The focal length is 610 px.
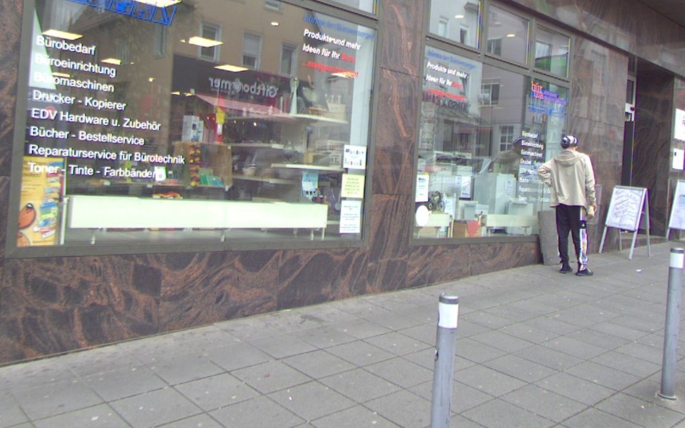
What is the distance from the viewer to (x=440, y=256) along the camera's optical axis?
682cm

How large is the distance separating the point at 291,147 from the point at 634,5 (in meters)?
6.50

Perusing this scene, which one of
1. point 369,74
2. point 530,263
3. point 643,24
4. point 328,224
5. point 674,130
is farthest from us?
point 674,130

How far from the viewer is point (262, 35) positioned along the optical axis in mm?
10089

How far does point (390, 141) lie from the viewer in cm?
614

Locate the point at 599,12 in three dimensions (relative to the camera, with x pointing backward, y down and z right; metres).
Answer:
(-8.91, -2.82, 3.71)

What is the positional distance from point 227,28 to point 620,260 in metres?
6.72

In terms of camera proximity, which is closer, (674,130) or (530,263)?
(530,263)

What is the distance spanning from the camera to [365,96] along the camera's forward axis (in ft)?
20.1

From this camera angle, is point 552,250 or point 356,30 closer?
point 356,30

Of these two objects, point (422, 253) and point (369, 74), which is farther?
point (422, 253)

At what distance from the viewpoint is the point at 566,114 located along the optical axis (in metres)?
8.75

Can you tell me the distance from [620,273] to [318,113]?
14.4ft

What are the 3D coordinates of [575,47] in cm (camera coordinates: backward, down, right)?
(-862, -225, 324)

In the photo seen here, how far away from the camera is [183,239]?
4.96 metres

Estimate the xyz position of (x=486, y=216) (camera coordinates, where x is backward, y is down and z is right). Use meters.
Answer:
(-7.74, 0.02, 1.78)

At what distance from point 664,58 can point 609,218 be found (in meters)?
3.04

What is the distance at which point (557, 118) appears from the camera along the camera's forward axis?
8.91 m

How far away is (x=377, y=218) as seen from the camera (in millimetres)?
6059

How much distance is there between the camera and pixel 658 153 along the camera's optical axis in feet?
37.9

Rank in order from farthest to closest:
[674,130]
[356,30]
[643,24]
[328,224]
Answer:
1. [674,130]
2. [643,24]
3. [328,224]
4. [356,30]

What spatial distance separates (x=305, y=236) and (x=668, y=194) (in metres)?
8.45

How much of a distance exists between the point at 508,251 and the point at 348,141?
9.87ft
